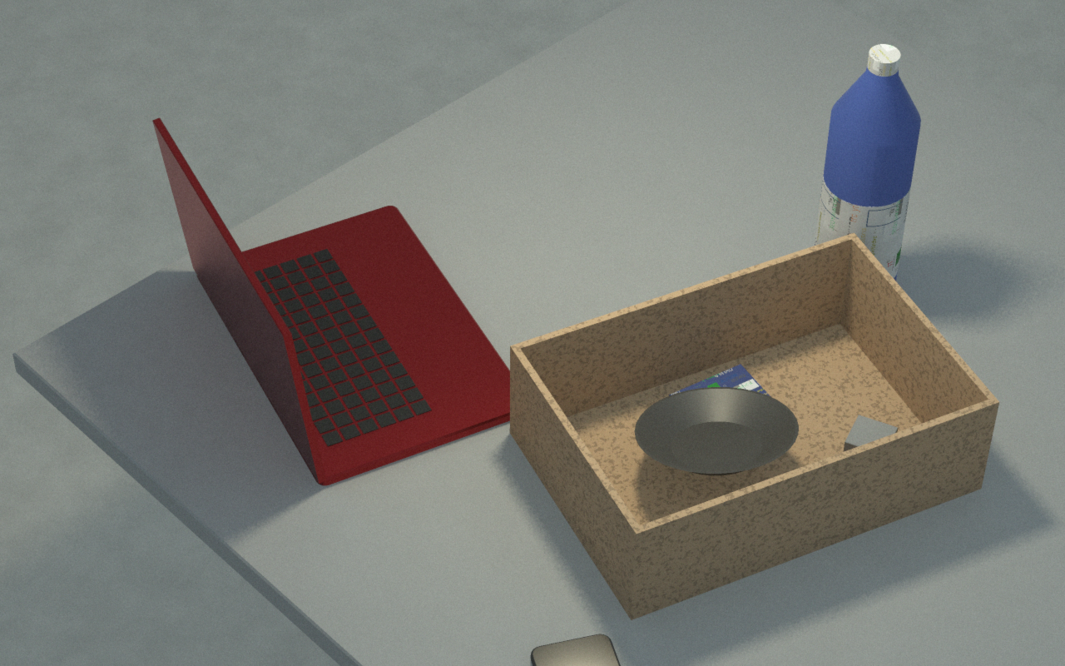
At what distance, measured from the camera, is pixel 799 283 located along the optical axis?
7.795 feet

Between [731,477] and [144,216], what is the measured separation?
5.033ft

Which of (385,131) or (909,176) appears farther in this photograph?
(385,131)

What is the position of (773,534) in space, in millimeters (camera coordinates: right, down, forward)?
(221, 185, 2183)

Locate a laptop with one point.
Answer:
(349,333)

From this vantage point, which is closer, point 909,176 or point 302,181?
point 909,176

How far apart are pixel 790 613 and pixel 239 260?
1.976ft

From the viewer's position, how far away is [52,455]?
10.581 ft

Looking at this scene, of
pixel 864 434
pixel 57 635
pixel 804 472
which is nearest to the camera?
pixel 804 472

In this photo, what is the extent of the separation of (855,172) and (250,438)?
647 millimetres

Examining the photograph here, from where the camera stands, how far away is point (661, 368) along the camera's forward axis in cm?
236.5

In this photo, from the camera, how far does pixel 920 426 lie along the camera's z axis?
2183 mm

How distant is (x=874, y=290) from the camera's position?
7.729 feet

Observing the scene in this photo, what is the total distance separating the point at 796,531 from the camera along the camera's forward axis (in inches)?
86.46

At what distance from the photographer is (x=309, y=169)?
3.659 m

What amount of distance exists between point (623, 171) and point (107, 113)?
1.378m

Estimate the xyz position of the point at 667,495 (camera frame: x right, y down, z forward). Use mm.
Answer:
(130, 156, 2276)

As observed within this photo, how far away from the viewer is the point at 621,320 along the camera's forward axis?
2.290 meters
